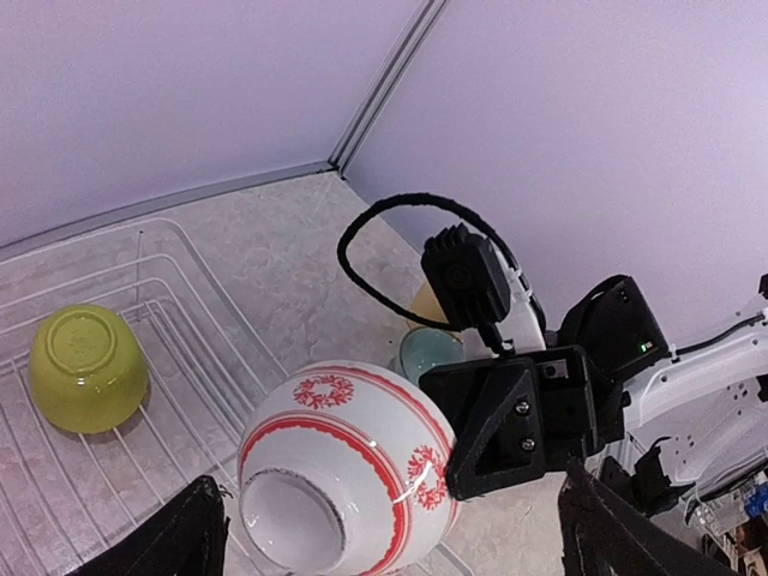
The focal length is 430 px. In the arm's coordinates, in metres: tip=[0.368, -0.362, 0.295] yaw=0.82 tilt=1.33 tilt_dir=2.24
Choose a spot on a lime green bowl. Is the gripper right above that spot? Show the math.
Lime green bowl: at (89, 378)
Where the gripper would land: (327, 534)
Offset right in the image ≈ -0.135 m
Offset up in the image ≈ 0.112 m
Image right, in the arm's axes = (cos(yaw), sin(yaw)) = (cos(0.82), sin(0.82)) = (0.682, 0.731)
Image up, in the arm's axes = (-sin(yaw), cos(yaw)) = (-0.731, 0.682)
Move = offset right · image right + offset up · image up = -0.135 · (0.682, 0.731) + 0.112 · (-0.731, 0.682) = (-0.174, -0.022) m
New position = tip + move = (0.368, -0.362) + (-0.174, -0.022) = (0.194, -0.384) m
Distance to move = √((-0.174)² + (-0.022)²) = 0.175 m
Lined up (within 0.02 m)? 0.175 ≥ 0.02, so no
